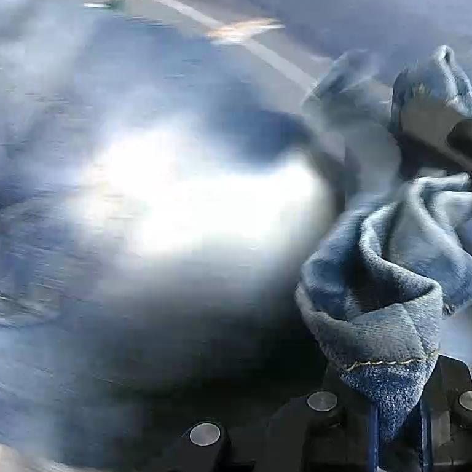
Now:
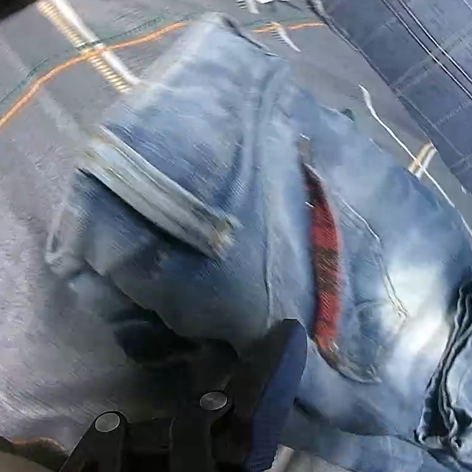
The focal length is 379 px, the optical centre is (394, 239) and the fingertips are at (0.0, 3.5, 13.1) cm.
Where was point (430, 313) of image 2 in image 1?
[194, 186]
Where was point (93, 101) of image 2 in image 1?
out of view
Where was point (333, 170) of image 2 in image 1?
[6, 47]
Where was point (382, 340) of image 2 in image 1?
[78, 248]
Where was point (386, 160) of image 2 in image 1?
[96, 17]
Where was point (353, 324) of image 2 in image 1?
out of view
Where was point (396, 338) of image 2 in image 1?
[118, 239]
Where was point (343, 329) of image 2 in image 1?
out of view
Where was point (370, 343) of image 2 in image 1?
[45, 256]
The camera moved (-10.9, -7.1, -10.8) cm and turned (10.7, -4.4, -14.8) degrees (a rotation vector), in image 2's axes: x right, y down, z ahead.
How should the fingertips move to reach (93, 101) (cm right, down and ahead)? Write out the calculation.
Same point in image 1: out of view, so can't triangulate
Depth by eye ≈ 15.7 cm
Right of the camera ≈ -17.5 cm
Down from the camera ≈ -8.0 cm
From the fingertips = (right, down, depth) − fingertips = (-17.5, -8.0, 15.7) − (0.0, 3.5, 13.1) = (-17.5, -11.5, 2.6) cm
Between the fingers? no
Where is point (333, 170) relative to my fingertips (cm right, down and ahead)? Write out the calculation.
Same point in image 1: (6, 47)
Lens distortion: too large to triangulate
Depth by eye ≈ 23.0 cm
Right of the camera = (x − centre x) × depth / focal length = (333 − 394) × 23.0 / 379 = -3.7 cm
Down from the camera = (y − centre y) × depth / focal length = (170 − 239) × 23.0 / 379 = -4.2 cm
From the fingertips = (right, down, depth) − fingertips = (-3.7, -4.2, 23.0) − (0.0, 3.5, 13.1) = (-3.7, -7.7, 9.9) cm
Between the fingers? no
